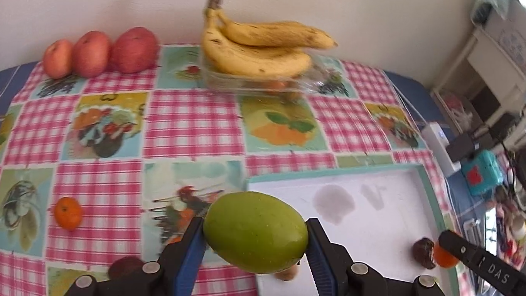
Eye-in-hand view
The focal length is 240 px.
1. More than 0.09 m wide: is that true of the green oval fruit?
no
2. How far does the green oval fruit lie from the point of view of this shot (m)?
About 0.093 m.
